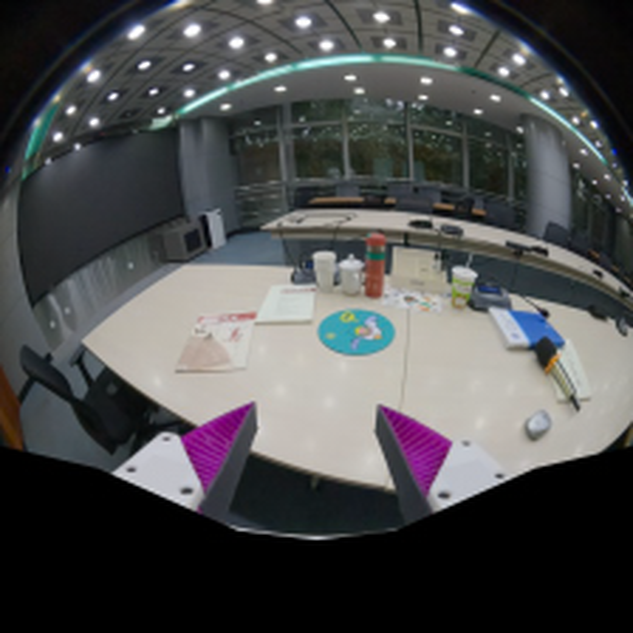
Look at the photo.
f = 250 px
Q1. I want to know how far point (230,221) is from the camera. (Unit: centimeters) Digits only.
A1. 497

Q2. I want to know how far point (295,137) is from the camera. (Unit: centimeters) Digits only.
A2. 432

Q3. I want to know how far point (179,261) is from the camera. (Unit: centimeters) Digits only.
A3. 387

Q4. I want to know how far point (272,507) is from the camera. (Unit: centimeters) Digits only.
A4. 85

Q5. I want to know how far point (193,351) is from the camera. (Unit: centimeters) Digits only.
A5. 66

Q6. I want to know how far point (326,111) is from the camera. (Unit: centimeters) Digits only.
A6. 386

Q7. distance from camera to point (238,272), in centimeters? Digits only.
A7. 117

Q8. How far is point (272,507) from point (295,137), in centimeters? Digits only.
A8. 588

